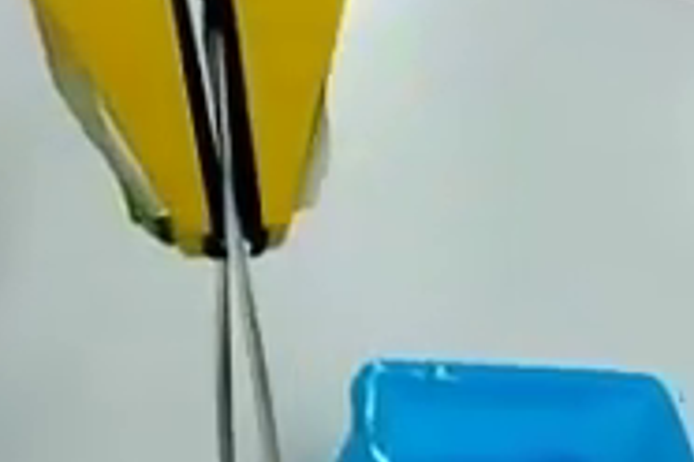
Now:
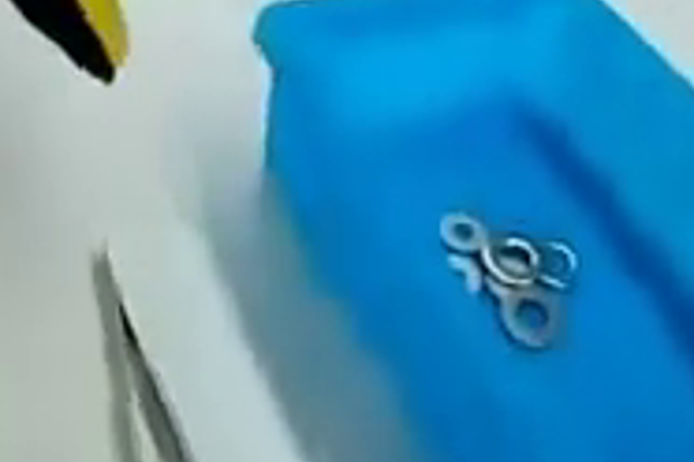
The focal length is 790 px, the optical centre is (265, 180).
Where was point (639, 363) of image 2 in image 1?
out of view
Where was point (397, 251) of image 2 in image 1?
out of view
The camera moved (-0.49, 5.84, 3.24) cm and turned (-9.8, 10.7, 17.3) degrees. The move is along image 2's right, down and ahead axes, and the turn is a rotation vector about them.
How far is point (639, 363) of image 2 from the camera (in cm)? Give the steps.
Match in image 1: out of view, so can't triangulate
Depth ~ 20.3 cm
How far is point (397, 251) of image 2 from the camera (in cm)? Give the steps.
Match in image 1: out of view, so can't triangulate
Depth ~ 17.6 cm
